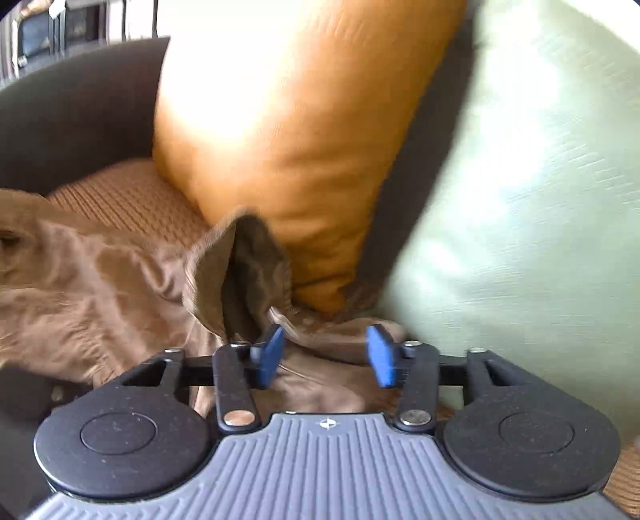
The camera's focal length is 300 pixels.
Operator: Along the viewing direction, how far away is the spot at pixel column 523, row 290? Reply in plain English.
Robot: About 7.1 in.
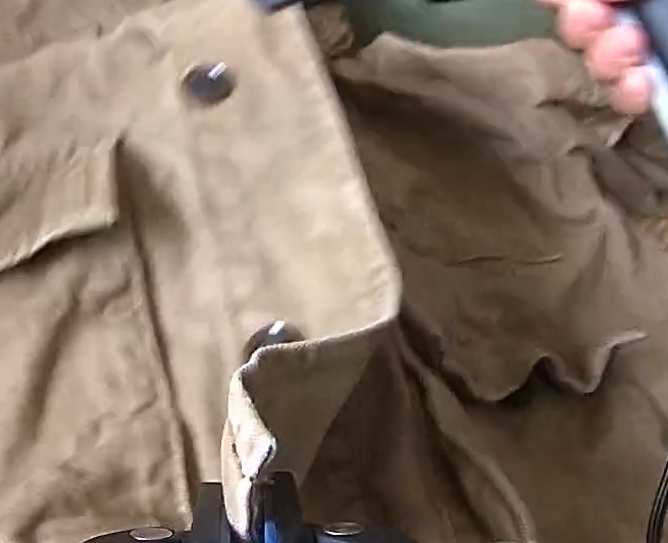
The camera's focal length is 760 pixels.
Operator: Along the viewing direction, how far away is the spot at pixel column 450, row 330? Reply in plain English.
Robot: About 13.3 in.
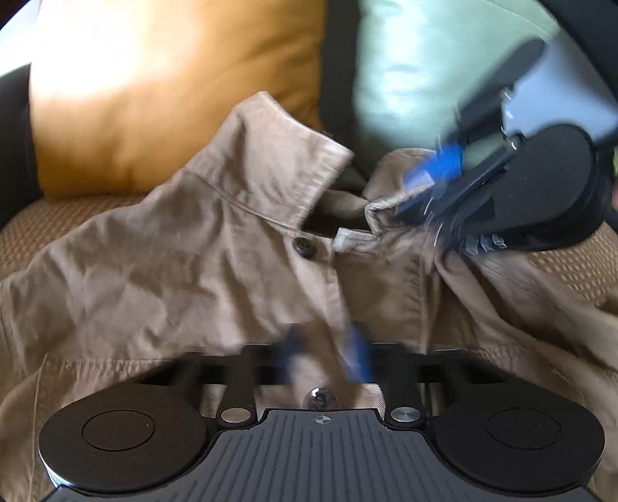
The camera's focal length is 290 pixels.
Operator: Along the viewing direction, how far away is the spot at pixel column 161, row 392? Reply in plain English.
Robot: About 2.4 in.
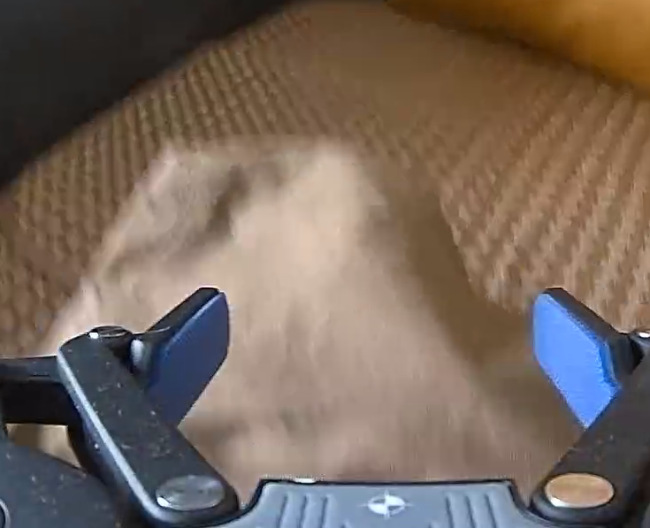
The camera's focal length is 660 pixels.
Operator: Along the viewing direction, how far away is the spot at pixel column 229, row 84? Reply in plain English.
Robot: About 18.7 in.
